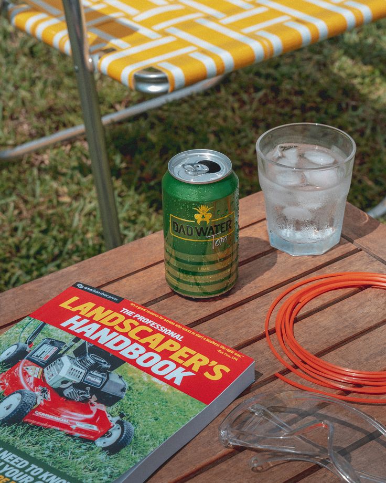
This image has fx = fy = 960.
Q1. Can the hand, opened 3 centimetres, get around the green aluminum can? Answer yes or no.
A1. no

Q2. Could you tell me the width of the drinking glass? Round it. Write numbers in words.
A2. eight centimetres

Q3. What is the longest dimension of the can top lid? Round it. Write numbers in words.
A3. five centimetres

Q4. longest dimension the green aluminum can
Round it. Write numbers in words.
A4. thirteen centimetres

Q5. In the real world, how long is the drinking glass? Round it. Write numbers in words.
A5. twelve centimetres

